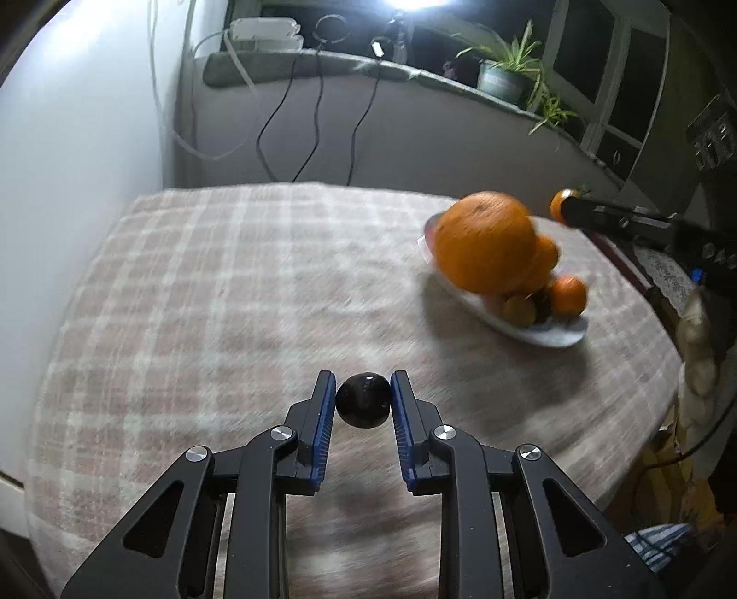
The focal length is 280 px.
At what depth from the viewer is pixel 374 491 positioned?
0.377ft

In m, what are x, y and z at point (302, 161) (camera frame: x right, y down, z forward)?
(-0.126, -0.303, 0.526)

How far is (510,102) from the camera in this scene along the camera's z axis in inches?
21.22

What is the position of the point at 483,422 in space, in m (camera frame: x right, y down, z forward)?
(0.073, 0.070, 0.150)

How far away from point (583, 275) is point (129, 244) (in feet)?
1.88

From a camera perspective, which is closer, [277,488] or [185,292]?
[277,488]

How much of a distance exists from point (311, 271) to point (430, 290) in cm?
9.8

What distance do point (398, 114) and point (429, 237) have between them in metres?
0.45

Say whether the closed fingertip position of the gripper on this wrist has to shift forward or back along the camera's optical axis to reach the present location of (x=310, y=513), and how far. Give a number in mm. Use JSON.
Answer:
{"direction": "back", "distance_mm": 28}

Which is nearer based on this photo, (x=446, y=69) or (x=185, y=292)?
(x=185, y=292)

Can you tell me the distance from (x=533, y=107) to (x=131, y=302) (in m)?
0.85

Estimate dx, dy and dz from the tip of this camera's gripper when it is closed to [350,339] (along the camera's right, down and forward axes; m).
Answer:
(-0.008, -0.014, 0.049)

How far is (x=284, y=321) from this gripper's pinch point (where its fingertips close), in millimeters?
75

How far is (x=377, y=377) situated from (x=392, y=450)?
46 millimetres

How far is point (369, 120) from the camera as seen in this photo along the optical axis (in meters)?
0.50

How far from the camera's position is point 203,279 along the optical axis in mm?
190

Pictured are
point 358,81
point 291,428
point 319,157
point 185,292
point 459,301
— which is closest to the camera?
point 291,428

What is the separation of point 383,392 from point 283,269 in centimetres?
13.8

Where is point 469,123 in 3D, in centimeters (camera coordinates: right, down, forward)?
(25.6, -44.2, 54.4)

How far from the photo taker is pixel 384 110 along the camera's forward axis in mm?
489

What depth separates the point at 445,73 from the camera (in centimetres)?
95.1

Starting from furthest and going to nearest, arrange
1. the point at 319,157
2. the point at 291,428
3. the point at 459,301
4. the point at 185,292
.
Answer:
the point at 319,157, the point at 459,301, the point at 185,292, the point at 291,428

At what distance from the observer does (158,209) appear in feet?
0.80

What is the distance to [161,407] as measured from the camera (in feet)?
0.39

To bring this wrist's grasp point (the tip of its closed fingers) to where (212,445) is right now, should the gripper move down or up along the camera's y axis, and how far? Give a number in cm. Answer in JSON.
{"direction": "down", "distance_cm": 3.4}

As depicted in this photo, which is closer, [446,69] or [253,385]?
[253,385]

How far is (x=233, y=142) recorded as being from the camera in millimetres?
458
